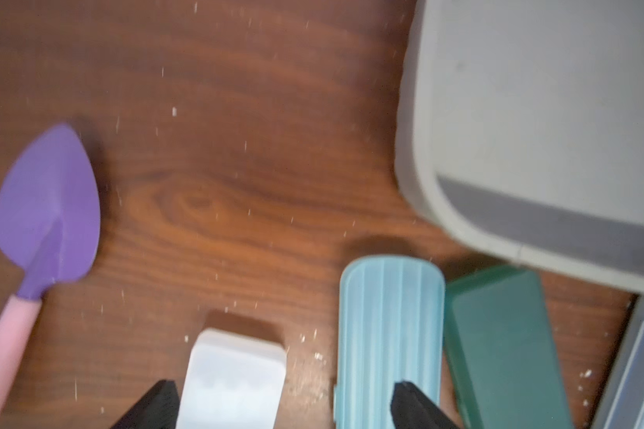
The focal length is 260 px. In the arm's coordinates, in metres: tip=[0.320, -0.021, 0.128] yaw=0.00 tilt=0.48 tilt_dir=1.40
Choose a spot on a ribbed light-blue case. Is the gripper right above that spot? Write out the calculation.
Ribbed light-blue case: pixel (390, 349)
Going straight down, the gripper lands at: (271, 299)
Error right in the image ≈ 0.088 m
Error up in the image ≈ -0.032 m
Image right, in the arm's axes = (cos(yaw), sin(yaw)) = (cos(0.00), sin(0.00)) = (1.000, 0.000)
Image up, in the arm's axes = (-sin(yaw), cos(yaw)) = (0.000, 1.000)
Move = error right * image right + error up * image up = 0.088 * (1.000, 0.000) + (-0.032) * (0.000, 1.000) = (0.088, -0.032) m
Target = tip + move = (0.320, -0.021) + (0.088, -0.032) = (0.408, -0.053) m
Length of the move = sqrt(0.088^2 + (-0.032)^2) = 0.094 m
Lined up (within 0.02 m)? 0.094 >= 0.02, so no
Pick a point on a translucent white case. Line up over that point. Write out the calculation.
Translucent white case: pixel (233, 389)
Going straight down, the gripper lands at: (271, 299)
Error right in the image ≈ -0.028 m
Error up in the image ≈ -0.054 m
Image right, in the arm's axes = (cos(yaw), sin(yaw)) = (cos(0.00), sin(0.00)) = (1.000, 0.000)
Image up, in the arm's axes = (-sin(yaw), cos(yaw)) = (0.000, 1.000)
Move = error right * image right + error up * image up = -0.028 * (1.000, 0.000) + (-0.054) * (0.000, 1.000) = (-0.028, -0.054) m
Target = tip + move = (0.320, -0.021) + (-0.028, -0.054) = (0.292, -0.075) m
Length of the move = sqrt((-0.028)^2 + (-0.054)^2) = 0.061 m
Lined up before moving (within 0.02 m)? 0.061 >= 0.02, so no
